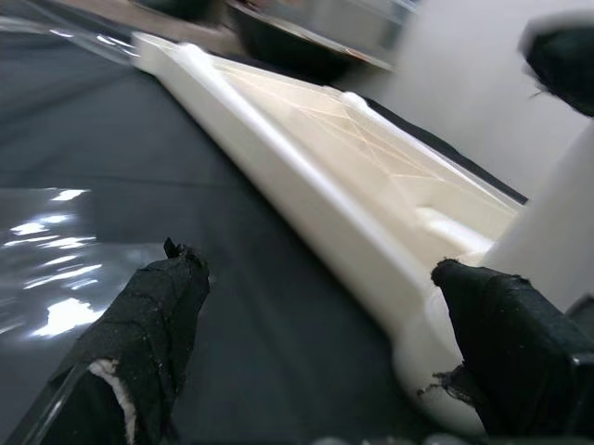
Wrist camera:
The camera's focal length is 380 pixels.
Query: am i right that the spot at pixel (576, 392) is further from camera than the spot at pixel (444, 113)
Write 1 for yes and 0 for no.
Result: 0
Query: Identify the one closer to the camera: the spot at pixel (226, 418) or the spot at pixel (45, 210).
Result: the spot at pixel (226, 418)
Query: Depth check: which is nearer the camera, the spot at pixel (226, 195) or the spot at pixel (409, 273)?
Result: the spot at pixel (409, 273)
